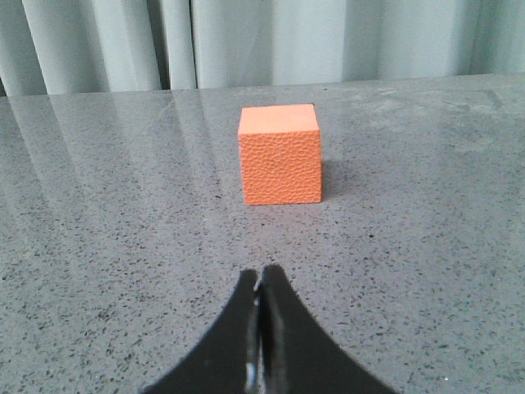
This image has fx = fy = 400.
Question: Would the orange block go between two walls 11cm apart? Write 1 for yes and 0 for no.
Answer: 1

Question: how long the orange block in real life
[cm]
Answer: 8.3

Question: From where this photo was taken, how far away is the orange block (cm)?
Answer: 29.6

